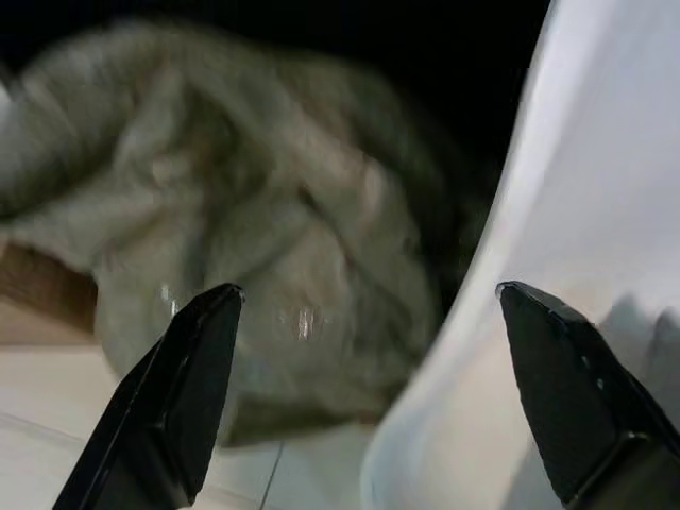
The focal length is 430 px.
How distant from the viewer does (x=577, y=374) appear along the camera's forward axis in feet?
0.252

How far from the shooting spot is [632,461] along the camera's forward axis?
67 mm

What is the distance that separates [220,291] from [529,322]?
71 millimetres

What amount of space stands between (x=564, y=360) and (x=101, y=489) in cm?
7.9

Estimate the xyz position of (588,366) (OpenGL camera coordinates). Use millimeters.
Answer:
(43, -20, -75)

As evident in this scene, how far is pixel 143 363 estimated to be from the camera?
7.7 centimetres

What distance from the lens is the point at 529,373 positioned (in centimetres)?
9.7

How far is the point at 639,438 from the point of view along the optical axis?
0.065 meters

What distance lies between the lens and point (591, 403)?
7.3 centimetres

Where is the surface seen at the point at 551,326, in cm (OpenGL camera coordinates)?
(4.2, -1.5, -8.7)

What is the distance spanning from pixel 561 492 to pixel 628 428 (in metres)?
0.025

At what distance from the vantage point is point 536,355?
0.093m

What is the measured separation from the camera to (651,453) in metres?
0.065

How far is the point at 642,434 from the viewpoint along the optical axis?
0.065 meters

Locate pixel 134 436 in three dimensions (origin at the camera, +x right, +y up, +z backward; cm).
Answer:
(-3.2, -2.8, -6.5)

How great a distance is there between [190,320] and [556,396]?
2.91 inches
